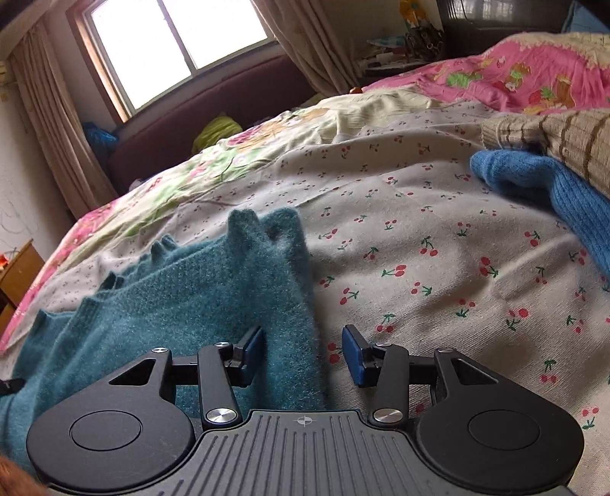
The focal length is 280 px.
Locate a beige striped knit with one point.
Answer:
(552, 140)

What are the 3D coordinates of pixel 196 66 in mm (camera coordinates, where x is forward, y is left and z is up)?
(1657, 828, 1490)

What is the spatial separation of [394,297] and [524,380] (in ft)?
0.30

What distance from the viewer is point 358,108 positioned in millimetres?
501

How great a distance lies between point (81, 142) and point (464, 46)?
8.123 feet

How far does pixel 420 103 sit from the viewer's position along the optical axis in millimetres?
440

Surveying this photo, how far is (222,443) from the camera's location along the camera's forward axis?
4.7 centimetres

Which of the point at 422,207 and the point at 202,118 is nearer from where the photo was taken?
the point at 422,207

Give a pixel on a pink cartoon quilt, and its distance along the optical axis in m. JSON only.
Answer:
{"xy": [514, 76], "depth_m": 0.358}

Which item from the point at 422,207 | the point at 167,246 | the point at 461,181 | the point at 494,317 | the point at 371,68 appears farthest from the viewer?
the point at 371,68

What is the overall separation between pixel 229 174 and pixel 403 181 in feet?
1.08

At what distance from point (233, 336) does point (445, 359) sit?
11.2 centimetres

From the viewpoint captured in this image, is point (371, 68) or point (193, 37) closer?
point (371, 68)

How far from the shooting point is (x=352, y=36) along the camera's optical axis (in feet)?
4.47

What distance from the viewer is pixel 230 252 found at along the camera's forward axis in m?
0.20

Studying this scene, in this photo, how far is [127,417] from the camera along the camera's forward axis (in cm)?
4.8

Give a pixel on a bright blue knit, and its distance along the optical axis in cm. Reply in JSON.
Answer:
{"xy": [545, 198], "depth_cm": 16.1}

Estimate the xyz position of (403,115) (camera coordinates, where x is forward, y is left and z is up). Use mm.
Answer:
(415, -165, 252)

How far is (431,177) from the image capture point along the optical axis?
249 mm

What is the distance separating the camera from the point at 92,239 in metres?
0.58
